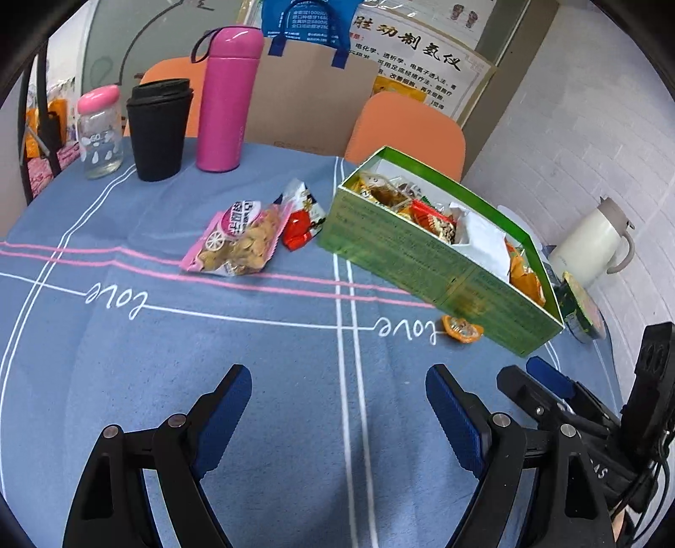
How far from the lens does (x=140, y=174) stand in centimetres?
23.1

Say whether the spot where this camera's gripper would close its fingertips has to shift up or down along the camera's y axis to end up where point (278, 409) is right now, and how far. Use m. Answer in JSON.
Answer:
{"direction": "down", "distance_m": 0.037}

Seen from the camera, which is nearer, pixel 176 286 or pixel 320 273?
pixel 176 286

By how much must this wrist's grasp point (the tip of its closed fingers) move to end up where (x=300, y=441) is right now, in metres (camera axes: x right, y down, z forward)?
(-0.024, 0.055, 0.011)

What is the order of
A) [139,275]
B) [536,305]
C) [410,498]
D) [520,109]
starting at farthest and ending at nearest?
1. [520,109]
2. [536,305]
3. [139,275]
4. [410,498]

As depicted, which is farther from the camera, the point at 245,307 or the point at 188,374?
the point at 245,307

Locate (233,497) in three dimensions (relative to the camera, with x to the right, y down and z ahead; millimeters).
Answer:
(-60, 115, 107)

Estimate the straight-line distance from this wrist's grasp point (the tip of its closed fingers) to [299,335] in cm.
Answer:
6.5

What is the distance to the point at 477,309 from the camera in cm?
23.4

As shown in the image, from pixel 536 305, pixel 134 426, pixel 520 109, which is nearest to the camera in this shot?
pixel 134 426

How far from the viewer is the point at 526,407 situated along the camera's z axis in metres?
0.113

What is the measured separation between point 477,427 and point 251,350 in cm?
14.6

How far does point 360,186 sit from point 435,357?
187 mm

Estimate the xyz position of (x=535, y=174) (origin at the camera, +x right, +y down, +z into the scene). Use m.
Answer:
(0.677, -0.420, 0.633)

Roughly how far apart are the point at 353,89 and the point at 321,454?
815 mm

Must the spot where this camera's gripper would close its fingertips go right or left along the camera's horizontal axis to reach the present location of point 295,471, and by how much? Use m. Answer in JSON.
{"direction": "left", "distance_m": 0.026}

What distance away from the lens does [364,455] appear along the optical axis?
0.147 m

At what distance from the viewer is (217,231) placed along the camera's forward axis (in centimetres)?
17.9

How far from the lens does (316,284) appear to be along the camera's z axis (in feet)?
0.733

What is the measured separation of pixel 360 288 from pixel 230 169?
0.237m

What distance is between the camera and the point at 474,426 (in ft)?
0.224

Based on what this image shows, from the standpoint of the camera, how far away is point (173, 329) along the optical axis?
15.6 cm

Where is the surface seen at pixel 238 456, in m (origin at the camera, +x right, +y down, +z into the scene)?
(-0.059, 0.094, 0.124)

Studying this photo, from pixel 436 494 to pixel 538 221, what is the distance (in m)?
0.863

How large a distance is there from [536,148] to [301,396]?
1.036 meters

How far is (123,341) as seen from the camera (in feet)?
0.442

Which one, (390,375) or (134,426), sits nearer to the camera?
(134,426)
